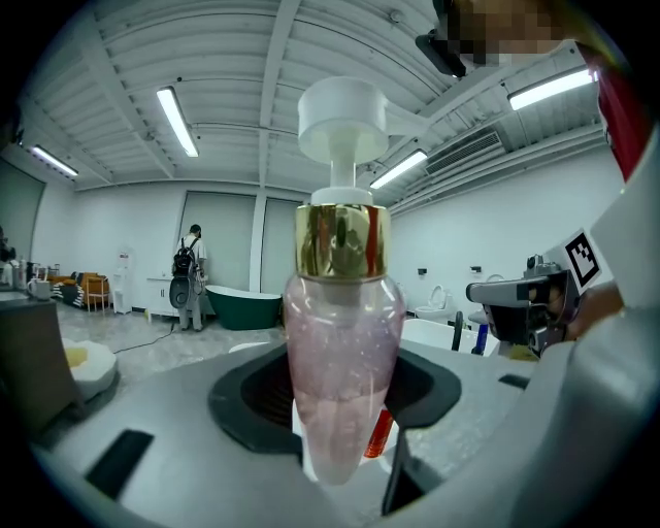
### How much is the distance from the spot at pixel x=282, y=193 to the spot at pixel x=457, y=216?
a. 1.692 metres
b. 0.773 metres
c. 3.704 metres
c.

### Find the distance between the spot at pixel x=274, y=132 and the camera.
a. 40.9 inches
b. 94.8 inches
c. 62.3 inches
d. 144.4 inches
c.

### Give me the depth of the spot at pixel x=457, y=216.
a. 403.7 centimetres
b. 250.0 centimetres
b.

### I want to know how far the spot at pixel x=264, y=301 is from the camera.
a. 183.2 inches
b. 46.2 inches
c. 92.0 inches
c.

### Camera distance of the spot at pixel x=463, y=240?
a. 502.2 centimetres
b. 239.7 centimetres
b.

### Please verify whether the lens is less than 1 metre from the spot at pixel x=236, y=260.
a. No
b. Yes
a.

